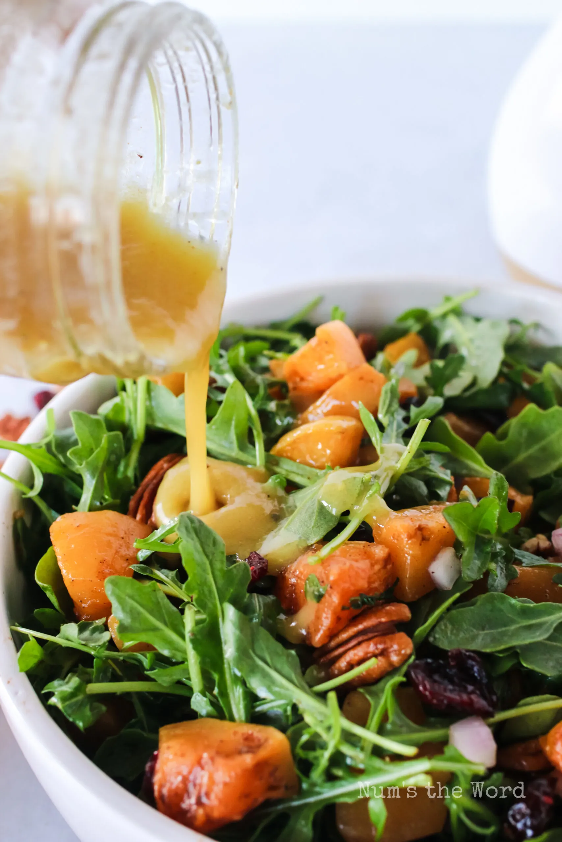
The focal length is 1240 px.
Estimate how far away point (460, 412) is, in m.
0.347
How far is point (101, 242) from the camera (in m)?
0.230
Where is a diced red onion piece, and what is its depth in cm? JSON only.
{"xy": [474, 741], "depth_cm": 24.6}
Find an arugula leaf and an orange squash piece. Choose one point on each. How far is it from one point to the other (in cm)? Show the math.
Arugula leaf: at (214, 606), depth ≈ 26.0 cm
Orange squash piece: at (220, 771), depth ≈ 23.5 cm
Gap across the image ≈ 2.8 cm
Depth gap = 26.0 - 23.5 = 2.5 cm
Straight-line distance = √(gap across the image² + depth gap²) = √(2.8² + 2.5²) = 3.8 cm
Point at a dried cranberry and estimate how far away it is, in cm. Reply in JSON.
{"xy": [454, 684], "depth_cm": 25.1}
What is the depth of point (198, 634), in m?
0.256
